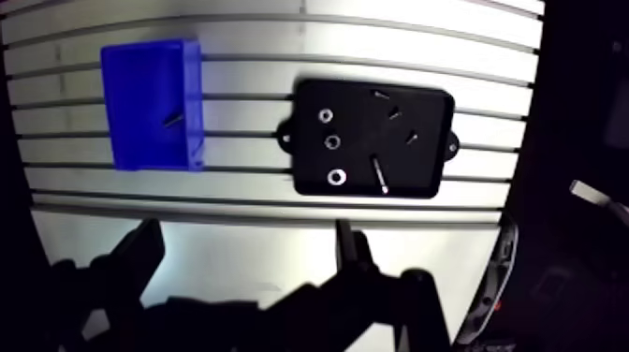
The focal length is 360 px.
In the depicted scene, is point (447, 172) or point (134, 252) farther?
point (447, 172)

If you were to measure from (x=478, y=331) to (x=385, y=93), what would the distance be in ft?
1.62

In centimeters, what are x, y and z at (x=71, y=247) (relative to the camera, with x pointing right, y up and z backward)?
(-41.9, -10.8, -52.0)

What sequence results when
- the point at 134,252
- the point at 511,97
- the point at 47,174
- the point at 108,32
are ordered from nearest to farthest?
the point at 134,252 → the point at 108,32 → the point at 511,97 → the point at 47,174

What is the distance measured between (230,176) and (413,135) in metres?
0.25

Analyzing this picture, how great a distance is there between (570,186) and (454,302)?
4.344 feet

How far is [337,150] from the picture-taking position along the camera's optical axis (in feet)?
1.51

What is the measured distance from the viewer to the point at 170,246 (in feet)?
1.69

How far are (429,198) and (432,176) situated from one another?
0.03 meters

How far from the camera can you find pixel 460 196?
0.50 meters

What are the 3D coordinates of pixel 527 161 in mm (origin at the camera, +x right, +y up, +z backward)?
(945, 106, -1359)

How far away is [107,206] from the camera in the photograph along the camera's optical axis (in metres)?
0.50

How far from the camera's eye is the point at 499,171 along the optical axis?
0.48 meters

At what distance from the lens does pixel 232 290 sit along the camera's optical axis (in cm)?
55.7

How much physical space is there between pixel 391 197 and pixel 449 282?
21.1 centimetres

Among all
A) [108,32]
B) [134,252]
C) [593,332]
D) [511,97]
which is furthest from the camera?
[593,332]

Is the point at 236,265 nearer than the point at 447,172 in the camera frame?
No

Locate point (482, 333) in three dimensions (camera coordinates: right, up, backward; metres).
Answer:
(1.042, -0.899, -1.865)

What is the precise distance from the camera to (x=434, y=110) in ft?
1.44

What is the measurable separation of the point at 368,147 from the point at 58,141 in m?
0.46

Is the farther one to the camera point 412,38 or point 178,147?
point 178,147

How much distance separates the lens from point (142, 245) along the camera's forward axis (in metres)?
0.15

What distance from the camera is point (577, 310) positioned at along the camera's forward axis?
1830 millimetres
